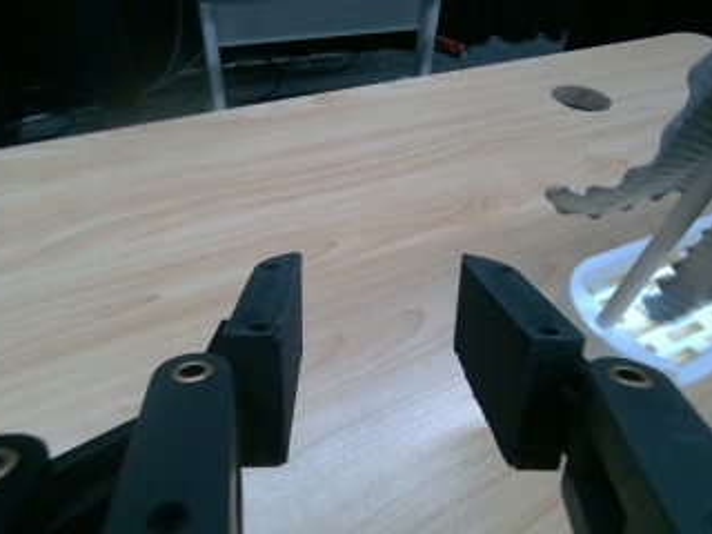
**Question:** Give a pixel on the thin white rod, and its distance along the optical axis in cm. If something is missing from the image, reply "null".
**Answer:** (708, 181), 15.2 cm

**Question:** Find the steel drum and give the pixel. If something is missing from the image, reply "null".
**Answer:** null

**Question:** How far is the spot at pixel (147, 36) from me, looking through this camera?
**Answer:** It's about 161.5 cm away.

